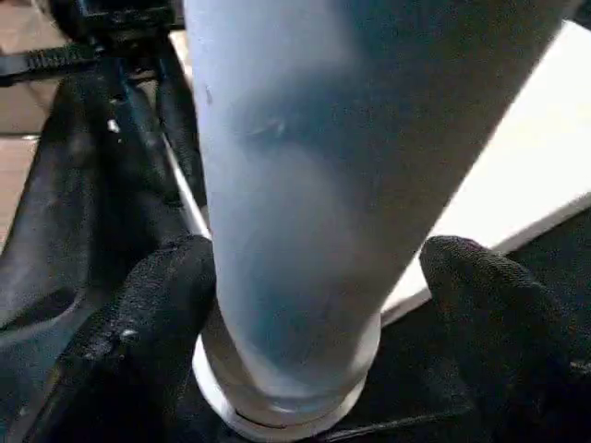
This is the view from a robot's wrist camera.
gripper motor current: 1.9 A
Does the surface at (x=106, y=327) appear deeper in the image than the surface at (x=99, y=154)? (yes/no)
No

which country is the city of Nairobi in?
Kenya

Could you tell me how far apart the surface at (x=106, y=327) and the surface at (x=191, y=161) really are, in centimetres?
About 15.7 cm

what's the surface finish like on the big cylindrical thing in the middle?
smooth, slightly shiny

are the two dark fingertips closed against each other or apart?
apart

Please tell me the depth of the spot at (x=305, y=185) as seen from the camera. Report lengths in centimetres.
About 5.0 cm

between the surface at (x=92, y=63) and the surface at (x=42, y=134) which is further from camera
The surface at (x=42, y=134)

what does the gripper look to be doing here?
gripping or handling a cylindrical part

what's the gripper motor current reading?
The gripper motor current is 1.9 A.

